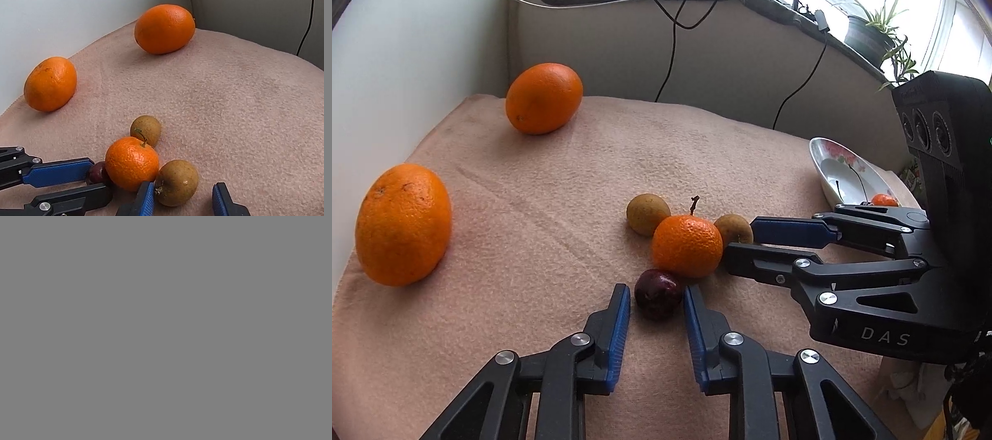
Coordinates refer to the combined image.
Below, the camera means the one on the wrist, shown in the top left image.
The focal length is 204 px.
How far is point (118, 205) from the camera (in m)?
0.130
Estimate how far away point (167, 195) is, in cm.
11.3
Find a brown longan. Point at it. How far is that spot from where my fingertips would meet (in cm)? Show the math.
Where the fingertips would meet: pixel (182, 192), depth ≈ 12.9 cm
Brown longan: pixel (177, 182), depth ≈ 11.2 cm
Forward = object depth - fingertip depth = 11.2 - 12.9 = -1.7 cm
Right of the fingertips ≈ -0.3 cm
Down from the fingertips ≈ -1.1 cm
Distance = sqrt(forward^2 + right^2 + down^2) = sqrt((-1.7)^2 + (-0.3)^2 + (-1.1)^2) = 2.0 cm
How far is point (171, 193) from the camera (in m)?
0.112
